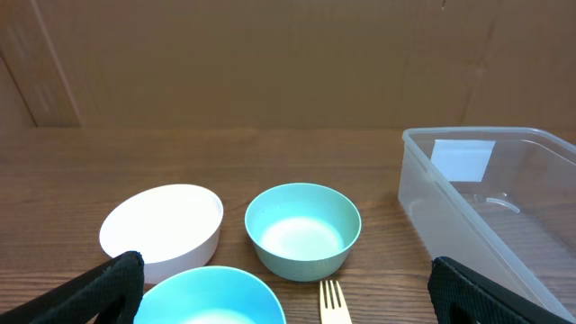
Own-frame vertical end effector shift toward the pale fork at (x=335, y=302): Down.
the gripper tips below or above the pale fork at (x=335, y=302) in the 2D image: Above.
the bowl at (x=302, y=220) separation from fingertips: 10.4 in.
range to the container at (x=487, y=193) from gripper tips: 16.6 in.
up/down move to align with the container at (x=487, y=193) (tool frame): Down by 5.8 in.
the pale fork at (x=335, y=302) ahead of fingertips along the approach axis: 4.4 in.
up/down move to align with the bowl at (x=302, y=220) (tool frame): Down by 5.8 in.
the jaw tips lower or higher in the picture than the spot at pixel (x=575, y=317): Higher.
